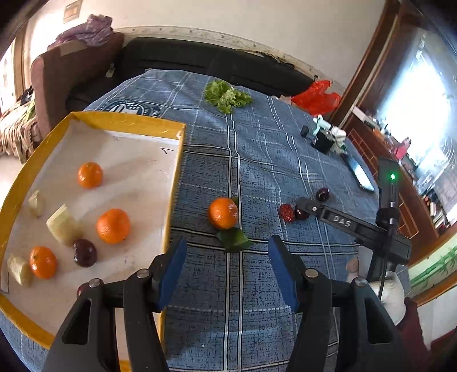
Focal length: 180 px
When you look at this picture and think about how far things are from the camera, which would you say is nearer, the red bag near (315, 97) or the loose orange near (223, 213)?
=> The loose orange is nearer the lens.
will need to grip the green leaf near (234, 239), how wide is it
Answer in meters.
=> Probably around 0.028 m.
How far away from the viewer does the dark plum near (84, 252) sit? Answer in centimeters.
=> Close to 11.8 cm.
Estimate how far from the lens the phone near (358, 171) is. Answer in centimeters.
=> The depth is 43.3 cm.
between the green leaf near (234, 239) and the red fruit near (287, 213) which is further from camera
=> I think the red fruit.
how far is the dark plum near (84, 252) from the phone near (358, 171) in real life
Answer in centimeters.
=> Approximately 63.9 cm.
